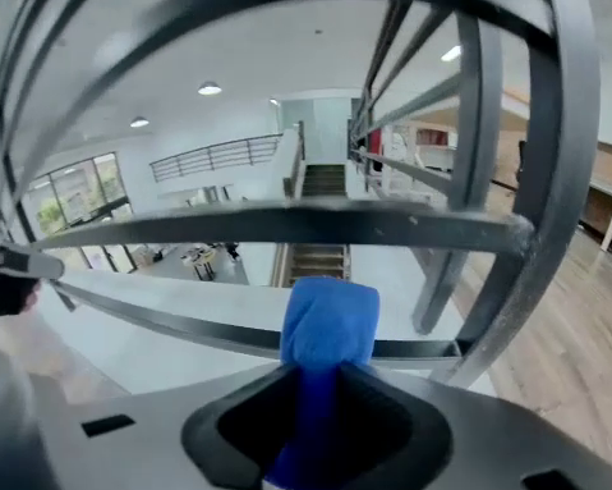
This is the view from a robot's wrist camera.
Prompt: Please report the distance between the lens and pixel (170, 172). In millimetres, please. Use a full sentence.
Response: Seen from the camera, pixel (170, 172) lies at a depth of 6691 mm.

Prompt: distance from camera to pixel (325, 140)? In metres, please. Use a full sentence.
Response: Along the camera's viewing axis, pixel (325, 140) is 6.904 m out.

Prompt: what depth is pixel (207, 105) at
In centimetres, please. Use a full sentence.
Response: The camera is separated from pixel (207, 105) by 554.9 cm.

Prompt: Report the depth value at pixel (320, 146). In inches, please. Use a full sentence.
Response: From the viewpoint of this photo, pixel (320, 146) is 277.1 in away.

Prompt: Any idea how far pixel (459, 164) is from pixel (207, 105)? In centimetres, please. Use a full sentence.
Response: The direct distance between pixel (459, 164) and pixel (207, 105) works out to 788.5 cm.

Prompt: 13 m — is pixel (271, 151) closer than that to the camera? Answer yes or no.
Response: yes

